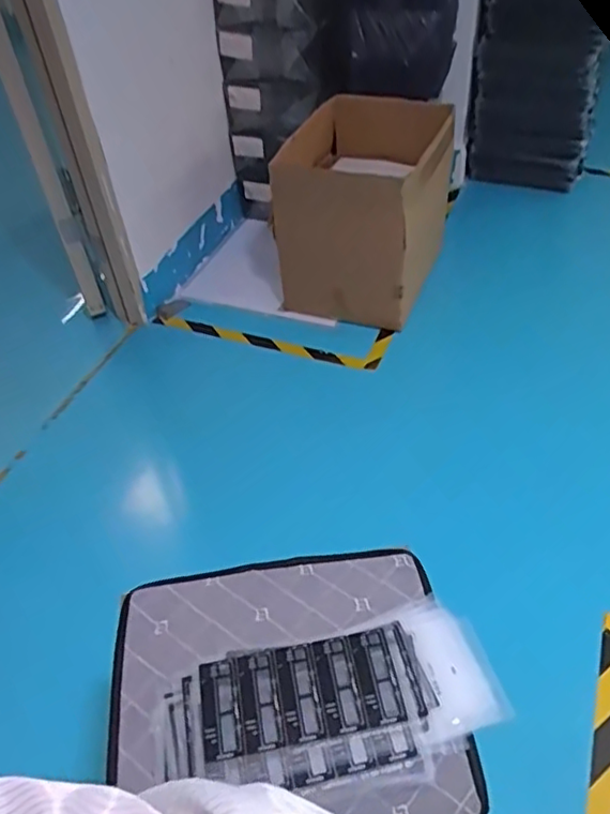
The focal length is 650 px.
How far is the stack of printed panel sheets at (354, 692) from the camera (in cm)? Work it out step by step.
Edges: (162, 763), (493, 671)
True size ~ 31.4 cm
Size in pixels = sqrt((493 - 162)**2 + (763 - 671)**2) = 344 px
Depth = focal length * true size / size in pixels = 650 * 31.4 / 344 = 59.3 cm
